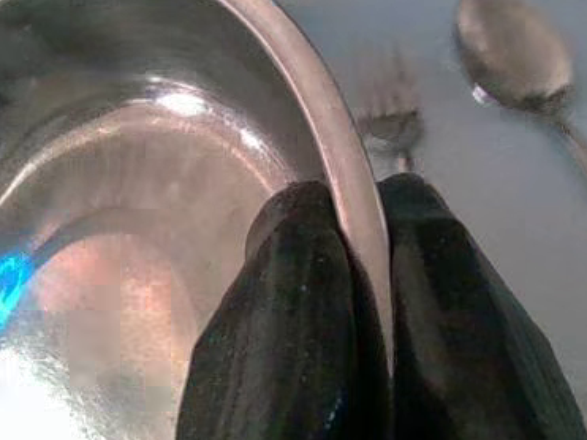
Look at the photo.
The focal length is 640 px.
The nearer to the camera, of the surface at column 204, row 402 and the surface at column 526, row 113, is the surface at column 204, row 402.
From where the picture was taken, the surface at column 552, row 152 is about 0.22 meters away.
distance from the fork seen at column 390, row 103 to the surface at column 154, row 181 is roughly 0.14 meters
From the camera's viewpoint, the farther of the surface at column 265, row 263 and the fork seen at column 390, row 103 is the fork seen at column 390, row 103.
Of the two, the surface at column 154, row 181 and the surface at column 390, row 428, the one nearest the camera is the surface at column 390, row 428.
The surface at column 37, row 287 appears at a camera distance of 0.16 meters.
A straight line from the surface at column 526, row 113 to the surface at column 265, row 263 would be 0.20 meters long.
